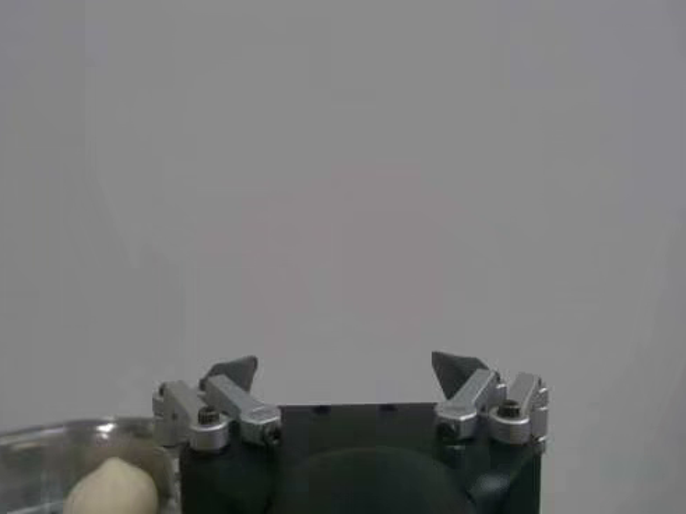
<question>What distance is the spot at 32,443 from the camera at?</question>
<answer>approx. 43.4 centimeters</answer>
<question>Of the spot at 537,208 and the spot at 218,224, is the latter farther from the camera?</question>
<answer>yep</answer>
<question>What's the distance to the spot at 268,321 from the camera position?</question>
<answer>approx. 60.2 centimeters</answer>
